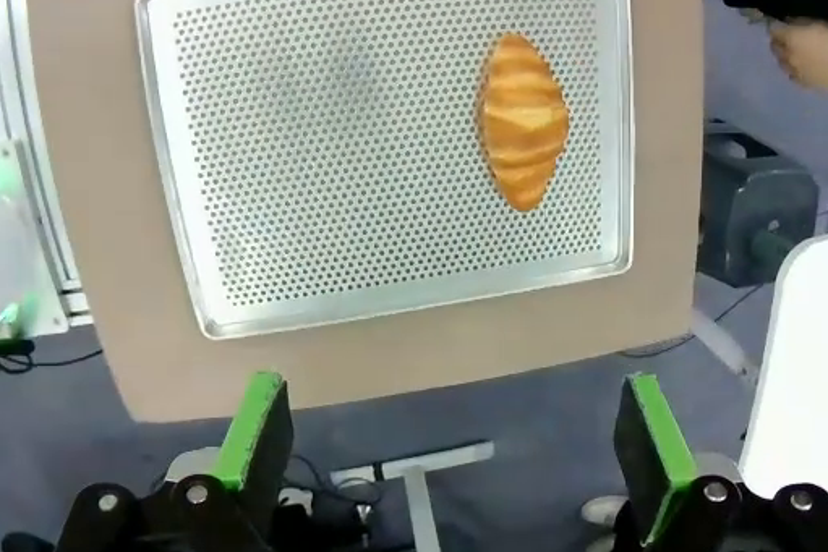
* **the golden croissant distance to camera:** 44.2 cm.
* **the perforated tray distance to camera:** 45.1 cm.
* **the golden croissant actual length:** 14.2 cm.
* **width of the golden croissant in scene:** 6.9 cm.
